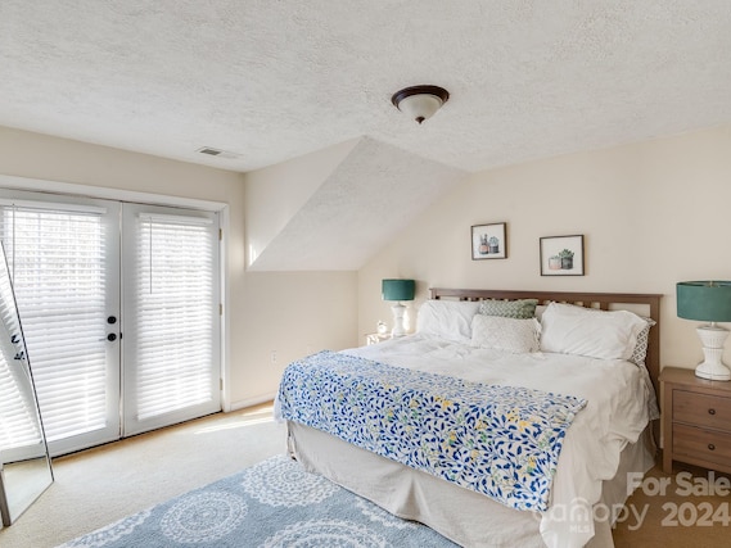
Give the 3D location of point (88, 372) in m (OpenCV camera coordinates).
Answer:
(-2.21, 0.79, 3.16)

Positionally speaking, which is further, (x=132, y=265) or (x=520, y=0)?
(x=132, y=265)

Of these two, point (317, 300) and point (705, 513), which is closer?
point (705, 513)

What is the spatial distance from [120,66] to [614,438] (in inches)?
127

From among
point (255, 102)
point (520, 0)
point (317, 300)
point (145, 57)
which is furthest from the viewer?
point (317, 300)

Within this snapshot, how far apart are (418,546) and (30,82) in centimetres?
318

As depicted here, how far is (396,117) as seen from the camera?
276 centimetres

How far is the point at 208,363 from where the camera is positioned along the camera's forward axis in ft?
13.0

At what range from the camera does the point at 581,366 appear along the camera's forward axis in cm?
284

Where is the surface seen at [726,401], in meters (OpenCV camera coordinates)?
(2.24, 0.79, 2.65)

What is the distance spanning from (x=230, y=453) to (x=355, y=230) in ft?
7.87

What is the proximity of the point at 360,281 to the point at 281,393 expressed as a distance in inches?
99.1

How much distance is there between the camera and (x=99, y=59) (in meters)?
1.90

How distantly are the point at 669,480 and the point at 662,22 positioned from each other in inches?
109

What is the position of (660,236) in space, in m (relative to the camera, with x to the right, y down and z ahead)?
(2.26, -0.29, 3.25)

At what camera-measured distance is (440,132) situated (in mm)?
3078

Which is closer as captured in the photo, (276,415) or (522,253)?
(276,415)

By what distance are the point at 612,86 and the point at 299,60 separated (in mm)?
1717

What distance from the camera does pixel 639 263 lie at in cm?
335

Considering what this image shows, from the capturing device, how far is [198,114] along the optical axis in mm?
2605

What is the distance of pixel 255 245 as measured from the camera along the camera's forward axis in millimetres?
4056

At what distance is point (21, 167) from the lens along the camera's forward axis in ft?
9.12

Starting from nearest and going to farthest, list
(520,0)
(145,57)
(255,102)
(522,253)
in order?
(520,0), (145,57), (255,102), (522,253)
